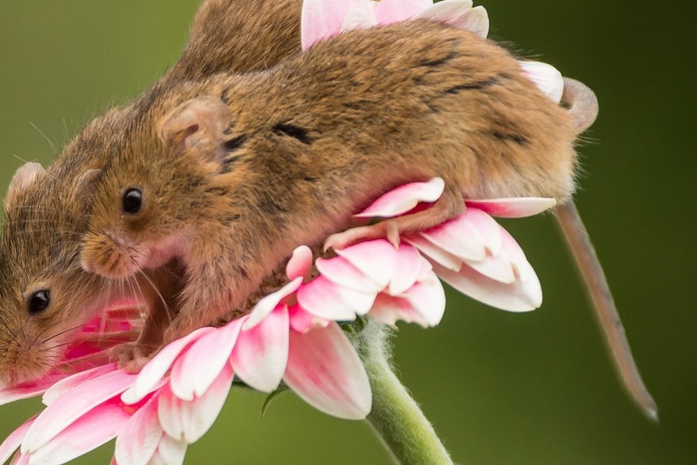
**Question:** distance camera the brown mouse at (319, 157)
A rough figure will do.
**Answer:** 17 centimetres

